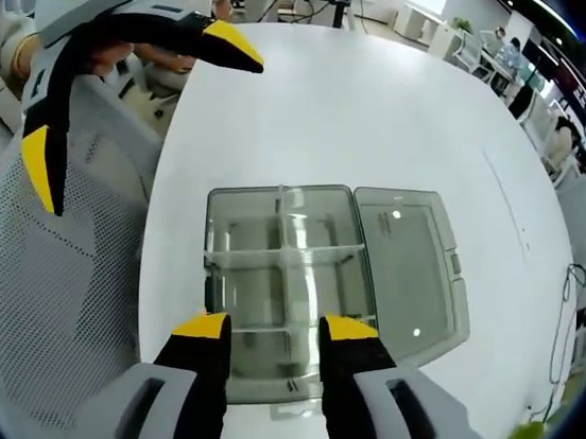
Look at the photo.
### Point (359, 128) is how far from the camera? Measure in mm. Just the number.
281

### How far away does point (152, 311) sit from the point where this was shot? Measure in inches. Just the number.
6.4

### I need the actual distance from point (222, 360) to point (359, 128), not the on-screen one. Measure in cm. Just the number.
29.9

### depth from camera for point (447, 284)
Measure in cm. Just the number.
17.4

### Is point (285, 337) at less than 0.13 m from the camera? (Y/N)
N

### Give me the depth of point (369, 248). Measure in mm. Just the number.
178

